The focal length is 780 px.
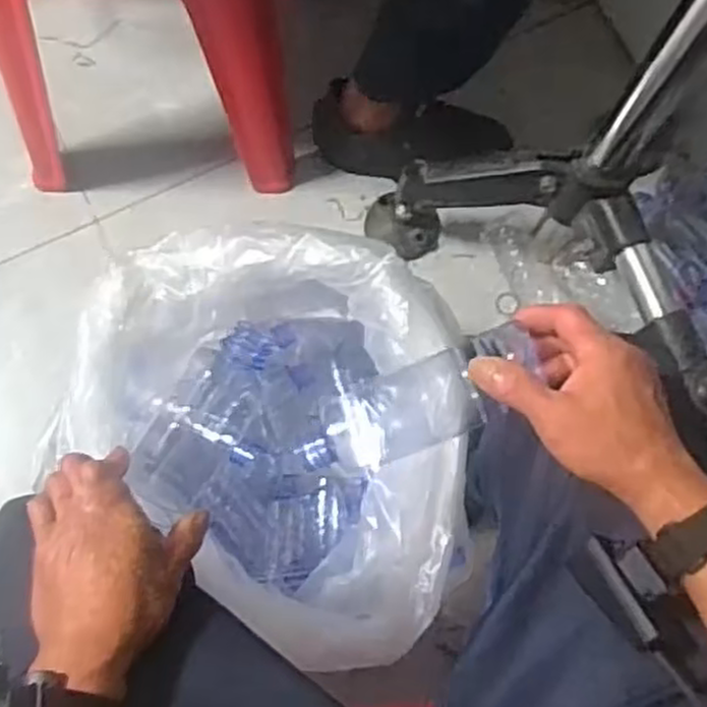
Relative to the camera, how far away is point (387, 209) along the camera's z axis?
113.7 centimetres

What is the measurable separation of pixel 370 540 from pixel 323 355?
0.333m

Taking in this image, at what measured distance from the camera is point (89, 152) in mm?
1093

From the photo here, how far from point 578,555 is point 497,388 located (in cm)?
11.8

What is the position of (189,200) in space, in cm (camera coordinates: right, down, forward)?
(-25.0, -22.8, 118.4)

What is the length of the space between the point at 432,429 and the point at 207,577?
0.247m

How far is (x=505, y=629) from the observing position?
510 millimetres

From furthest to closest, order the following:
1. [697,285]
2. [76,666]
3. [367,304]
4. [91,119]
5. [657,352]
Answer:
1. [91,119]
2. [697,285]
3. [657,352]
4. [367,304]
5. [76,666]

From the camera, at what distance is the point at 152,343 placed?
2.709ft

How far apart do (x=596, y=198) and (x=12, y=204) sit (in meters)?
0.814

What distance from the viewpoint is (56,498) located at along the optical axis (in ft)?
1.619

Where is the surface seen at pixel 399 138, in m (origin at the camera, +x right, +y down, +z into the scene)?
(0.058, -0.288, 1.112)

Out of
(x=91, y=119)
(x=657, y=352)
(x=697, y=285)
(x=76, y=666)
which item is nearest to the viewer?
(x=76, y=666)

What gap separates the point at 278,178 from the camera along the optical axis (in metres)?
1.090

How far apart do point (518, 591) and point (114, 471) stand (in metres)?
0.279

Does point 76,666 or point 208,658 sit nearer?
point 76,666

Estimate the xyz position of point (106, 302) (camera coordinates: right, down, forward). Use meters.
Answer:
(-0.259, -0.053, 0.799)

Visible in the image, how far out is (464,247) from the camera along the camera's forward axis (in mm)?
1164

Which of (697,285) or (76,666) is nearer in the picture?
(76,666)

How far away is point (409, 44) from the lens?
3.269 feet

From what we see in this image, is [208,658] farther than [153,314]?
No

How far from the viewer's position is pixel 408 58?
1.012m

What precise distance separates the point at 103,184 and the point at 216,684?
0.843 m
